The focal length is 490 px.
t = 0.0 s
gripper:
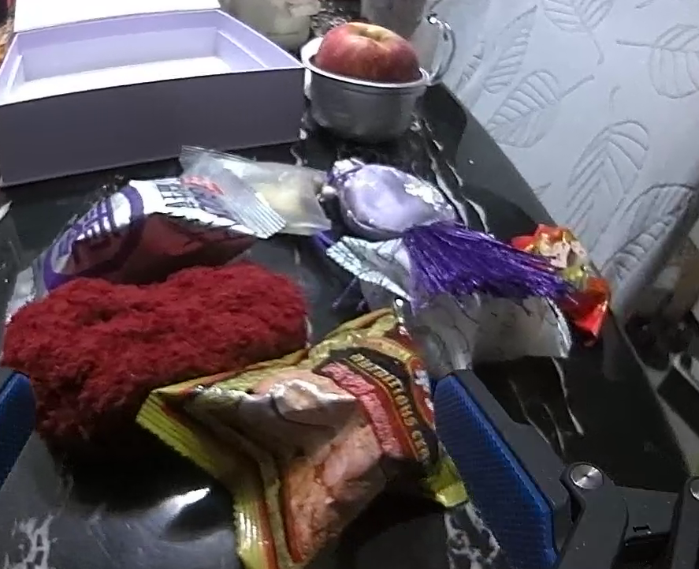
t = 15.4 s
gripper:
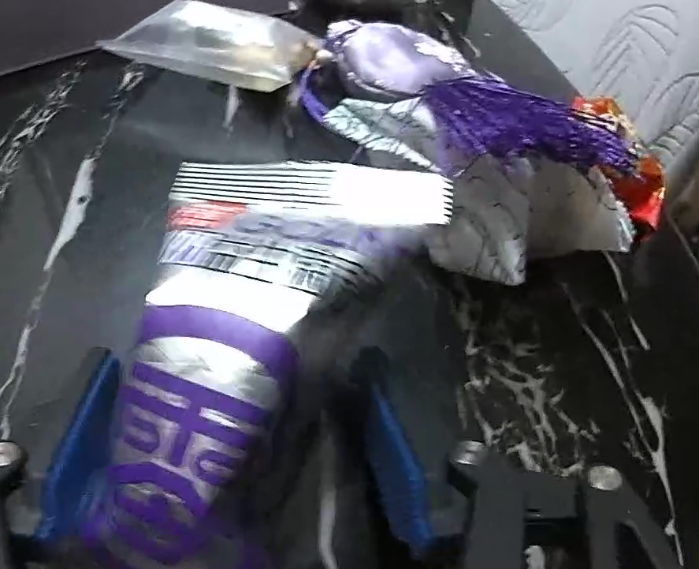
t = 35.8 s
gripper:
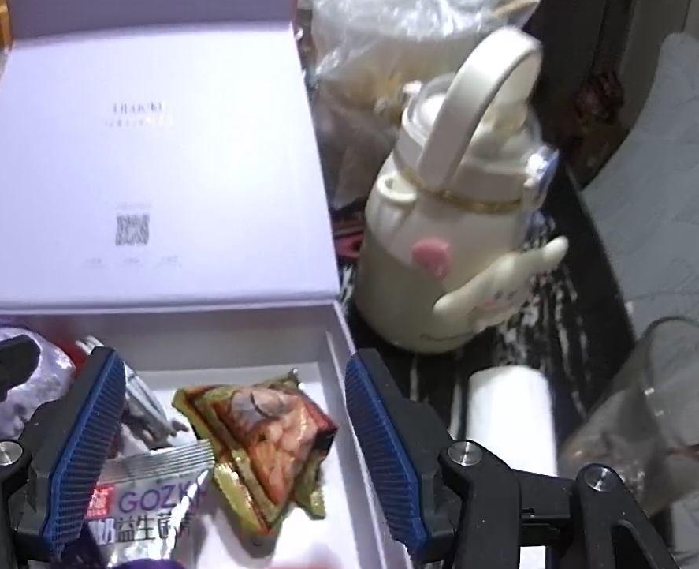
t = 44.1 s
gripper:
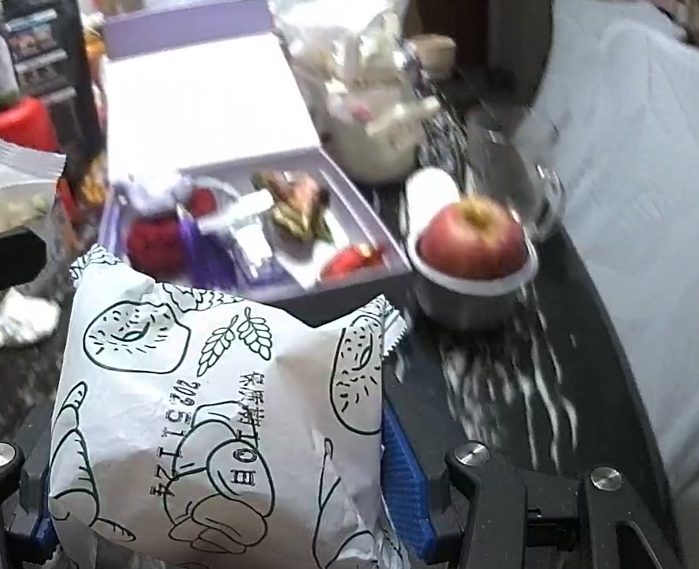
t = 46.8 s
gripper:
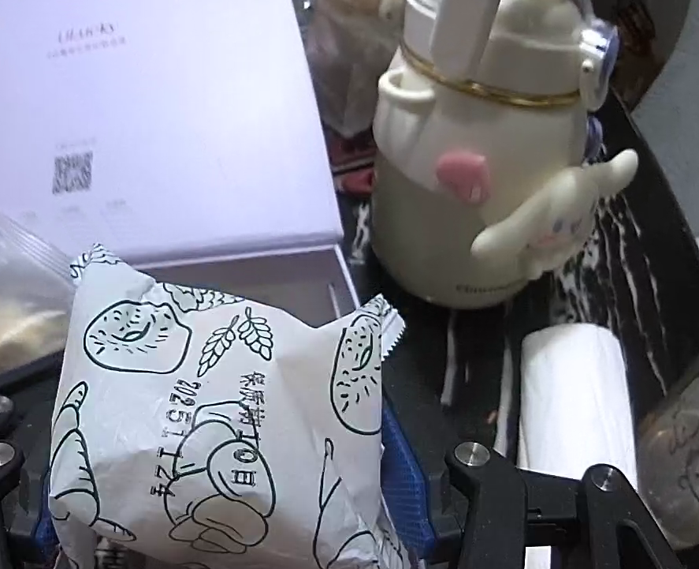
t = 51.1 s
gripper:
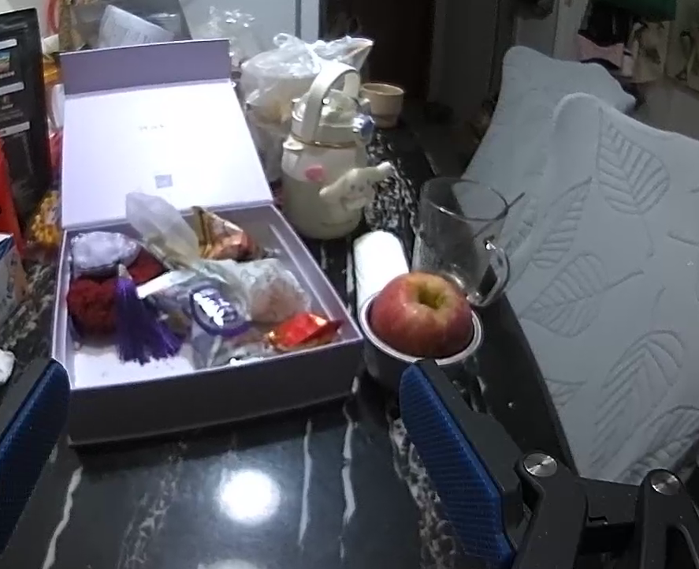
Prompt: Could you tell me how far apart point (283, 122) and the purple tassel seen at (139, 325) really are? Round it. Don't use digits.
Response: Thirty-six centimetres

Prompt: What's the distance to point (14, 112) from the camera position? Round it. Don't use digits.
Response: Forty-three centimetres

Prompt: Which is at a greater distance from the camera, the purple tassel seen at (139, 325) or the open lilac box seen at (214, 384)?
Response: The purple tassel

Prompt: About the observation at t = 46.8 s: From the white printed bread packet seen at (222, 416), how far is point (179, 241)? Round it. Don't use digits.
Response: Twelve centimetres

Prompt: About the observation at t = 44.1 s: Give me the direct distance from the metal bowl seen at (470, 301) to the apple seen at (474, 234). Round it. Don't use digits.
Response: Five centimetres

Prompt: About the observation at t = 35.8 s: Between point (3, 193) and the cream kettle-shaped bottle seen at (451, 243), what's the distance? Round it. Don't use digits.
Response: Twenty-six centimetres

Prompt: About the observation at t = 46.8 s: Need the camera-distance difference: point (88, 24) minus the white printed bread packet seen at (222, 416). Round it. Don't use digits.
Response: Twelve centimetres

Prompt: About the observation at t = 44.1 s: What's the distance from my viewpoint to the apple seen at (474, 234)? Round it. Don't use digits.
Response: Thirty-two centimetres

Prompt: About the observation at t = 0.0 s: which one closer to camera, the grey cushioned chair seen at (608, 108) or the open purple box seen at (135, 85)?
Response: The open purple box

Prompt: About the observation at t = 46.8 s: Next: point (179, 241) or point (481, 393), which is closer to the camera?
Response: Point (179, 241)

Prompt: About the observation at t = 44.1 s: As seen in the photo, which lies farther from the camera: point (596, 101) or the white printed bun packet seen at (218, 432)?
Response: Point (596, 101)

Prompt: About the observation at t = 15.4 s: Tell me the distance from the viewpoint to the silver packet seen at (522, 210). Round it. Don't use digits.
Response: Thirteen centimetres

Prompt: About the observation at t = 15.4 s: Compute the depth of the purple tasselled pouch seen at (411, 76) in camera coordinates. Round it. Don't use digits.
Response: Eighteen centimetres

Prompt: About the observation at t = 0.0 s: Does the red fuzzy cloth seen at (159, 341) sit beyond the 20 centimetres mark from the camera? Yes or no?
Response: No

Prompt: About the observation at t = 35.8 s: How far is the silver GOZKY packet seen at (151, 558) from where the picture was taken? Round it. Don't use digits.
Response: Fifteen centimetres

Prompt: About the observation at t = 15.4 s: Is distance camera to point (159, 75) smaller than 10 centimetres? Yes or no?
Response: No

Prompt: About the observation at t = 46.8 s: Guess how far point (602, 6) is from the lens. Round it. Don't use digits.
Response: Two hundred thirty-four centimetres

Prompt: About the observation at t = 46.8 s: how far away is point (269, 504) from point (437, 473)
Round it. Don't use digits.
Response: Three centimetres

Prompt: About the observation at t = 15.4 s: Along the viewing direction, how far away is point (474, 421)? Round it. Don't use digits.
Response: Thirteen centimetres

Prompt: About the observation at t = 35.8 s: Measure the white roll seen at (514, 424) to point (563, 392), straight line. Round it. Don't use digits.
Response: Eight centimetres

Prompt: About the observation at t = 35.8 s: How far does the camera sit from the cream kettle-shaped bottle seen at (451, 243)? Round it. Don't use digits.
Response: Twenty-four centimetres

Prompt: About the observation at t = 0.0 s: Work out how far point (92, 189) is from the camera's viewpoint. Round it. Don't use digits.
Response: Twenty-seven centimetres

